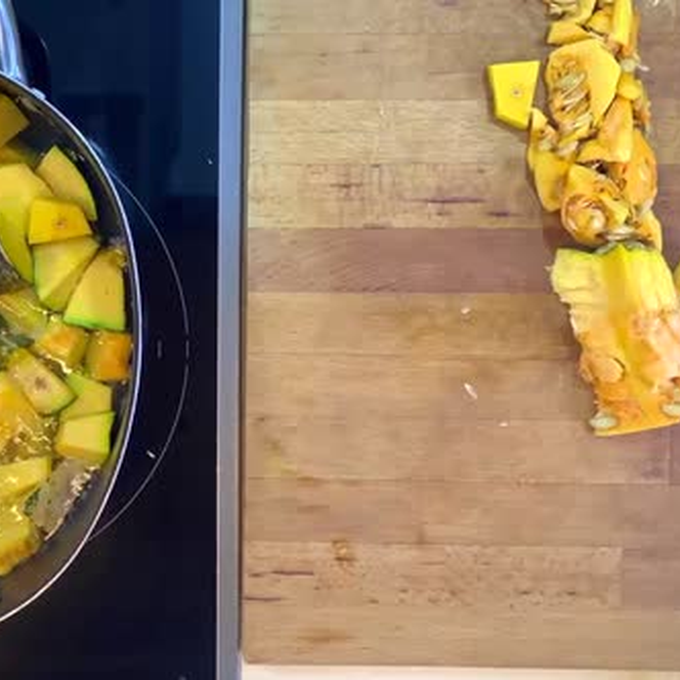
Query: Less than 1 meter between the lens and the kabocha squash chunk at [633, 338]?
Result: Yes.
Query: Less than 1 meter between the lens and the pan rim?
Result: Yes.
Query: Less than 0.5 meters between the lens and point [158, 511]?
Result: No.
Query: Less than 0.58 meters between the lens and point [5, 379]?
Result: No.
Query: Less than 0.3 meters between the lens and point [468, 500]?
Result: No.
